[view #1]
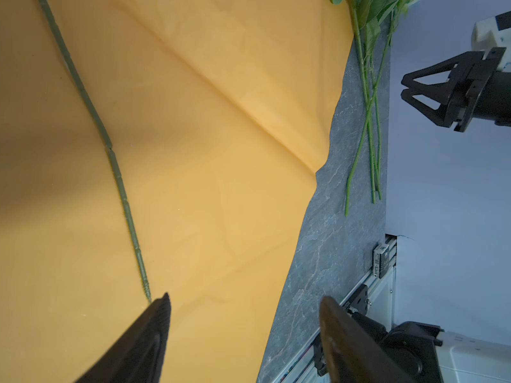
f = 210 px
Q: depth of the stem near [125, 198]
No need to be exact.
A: 15 cm.
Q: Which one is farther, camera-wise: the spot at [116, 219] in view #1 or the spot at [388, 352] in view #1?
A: The spot at [388, 352] in view #1.
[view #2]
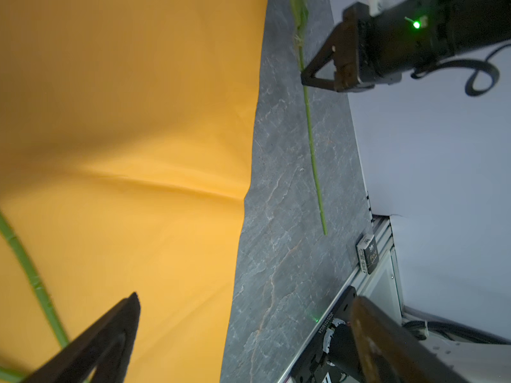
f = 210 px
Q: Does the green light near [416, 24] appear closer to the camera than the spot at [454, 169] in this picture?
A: Yes.
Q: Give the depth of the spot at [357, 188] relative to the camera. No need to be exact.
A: 46 cm.
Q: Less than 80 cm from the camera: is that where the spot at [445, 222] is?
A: Yes.
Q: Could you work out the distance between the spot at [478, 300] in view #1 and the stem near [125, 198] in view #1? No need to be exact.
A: 77 cm.
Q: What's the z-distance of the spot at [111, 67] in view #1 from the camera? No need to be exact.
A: 14 cm.
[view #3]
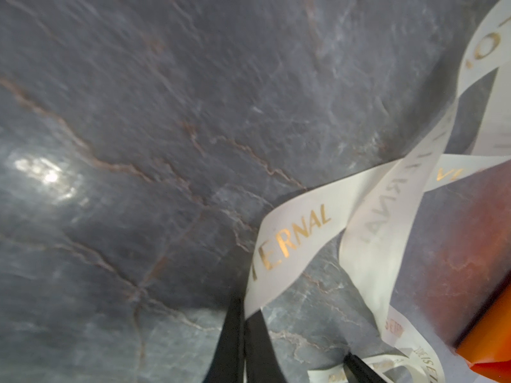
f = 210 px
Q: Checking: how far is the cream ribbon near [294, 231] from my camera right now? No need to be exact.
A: 10 cm.
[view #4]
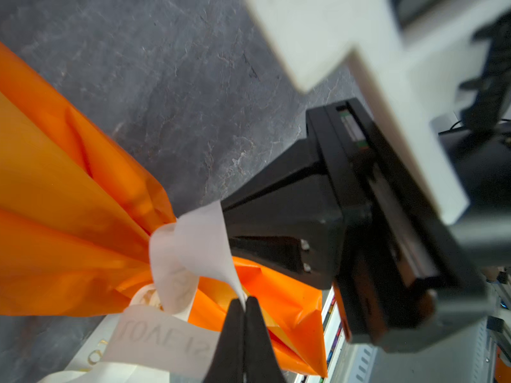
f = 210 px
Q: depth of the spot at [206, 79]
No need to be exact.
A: 23 cm.
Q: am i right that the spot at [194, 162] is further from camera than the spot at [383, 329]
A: Yes.
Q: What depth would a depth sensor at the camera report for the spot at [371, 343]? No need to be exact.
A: 9 cm.
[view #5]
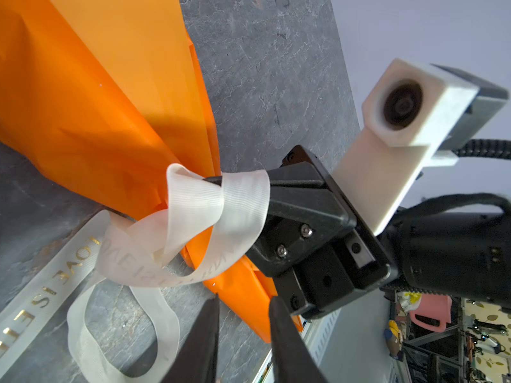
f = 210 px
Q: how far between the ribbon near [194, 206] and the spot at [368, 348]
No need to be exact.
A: 65 cm.
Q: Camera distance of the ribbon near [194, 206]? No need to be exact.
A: 9 cm.
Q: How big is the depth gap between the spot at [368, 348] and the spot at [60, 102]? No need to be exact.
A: 46 cm.
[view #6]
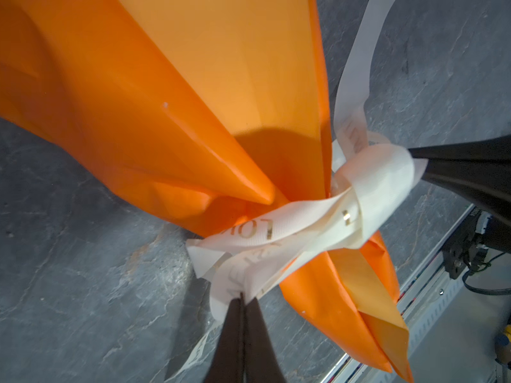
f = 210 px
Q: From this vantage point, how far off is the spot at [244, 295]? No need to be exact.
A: 9 cm.
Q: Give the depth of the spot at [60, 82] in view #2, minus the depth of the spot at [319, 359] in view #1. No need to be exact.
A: -23 cm.
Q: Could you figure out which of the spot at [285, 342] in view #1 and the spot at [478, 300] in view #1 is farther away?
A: The spot at [478, 300] in view #1.
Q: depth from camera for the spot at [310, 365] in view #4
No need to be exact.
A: 17 cm.
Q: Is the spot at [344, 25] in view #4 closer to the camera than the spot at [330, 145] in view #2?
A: Yes.
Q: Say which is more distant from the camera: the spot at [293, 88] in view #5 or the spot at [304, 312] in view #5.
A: The spot at [293, 88] in view #5.
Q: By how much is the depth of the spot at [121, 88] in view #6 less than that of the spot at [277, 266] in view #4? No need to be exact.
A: 6 cm.
